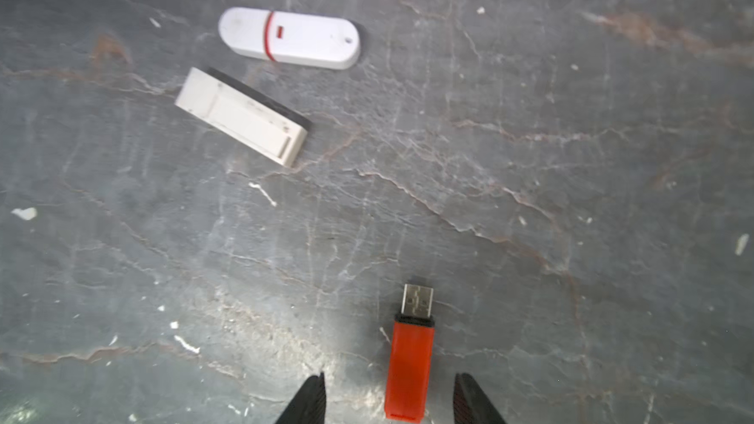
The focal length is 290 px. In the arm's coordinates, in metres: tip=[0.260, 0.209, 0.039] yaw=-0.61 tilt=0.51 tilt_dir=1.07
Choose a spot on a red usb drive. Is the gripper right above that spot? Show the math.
Red usb drive: pixel (409, 371)
Going straight down, the gripper lands at: (395, 358)
Error right in the image ≈ 0.006 m
Error up in the image ≈ -0.005 m
Image right, in the arm's axes = (cos(yaw), sin(yaw)) = (cos(-0.61), sin(-0.61)) = (0.820, -0.573)
Image up, in the arm's axes = (-sin(yaw), cos(yaw)) = (0.573, 0.820)
Move = error right × image right + error up × image up = 0.006 × (0.820, -0.573) + (-0.005) × (0.573, 0.820) = (0.002, -0.008) m
Target = tip + move = (0.260, 0.209) + (0.002, -0.008) = (0.262, 0.201) m
Distance to move = √(0.002² + (-0.008)²) = 0.008 m
Lined up (within 0.02 m)? 0.008 < 0.02, so yes
